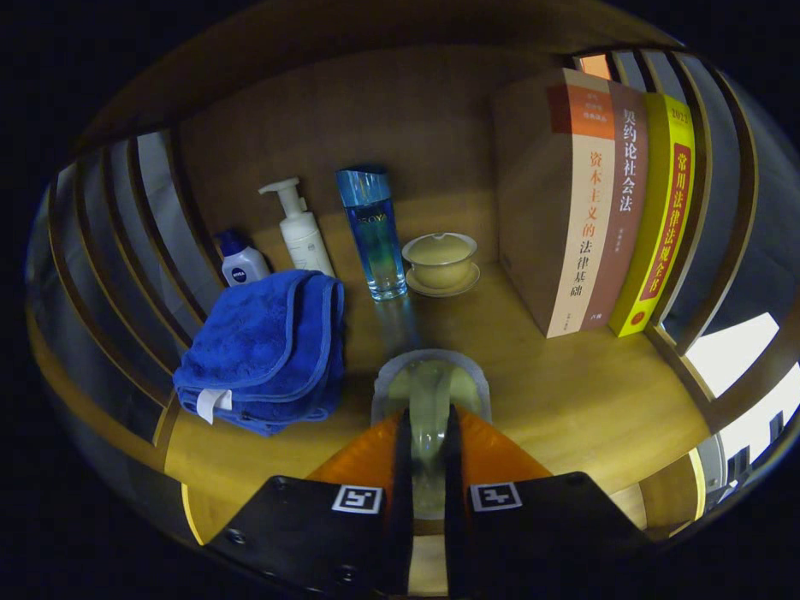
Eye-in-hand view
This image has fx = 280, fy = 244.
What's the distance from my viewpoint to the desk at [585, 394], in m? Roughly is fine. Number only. 0.21
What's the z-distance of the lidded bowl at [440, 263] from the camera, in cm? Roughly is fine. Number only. 31
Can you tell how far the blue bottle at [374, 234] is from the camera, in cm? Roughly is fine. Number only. 30
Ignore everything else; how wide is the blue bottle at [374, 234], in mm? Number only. 50
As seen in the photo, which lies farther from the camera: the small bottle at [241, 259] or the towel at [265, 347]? small bottle
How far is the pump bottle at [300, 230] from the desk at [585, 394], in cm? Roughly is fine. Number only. 37
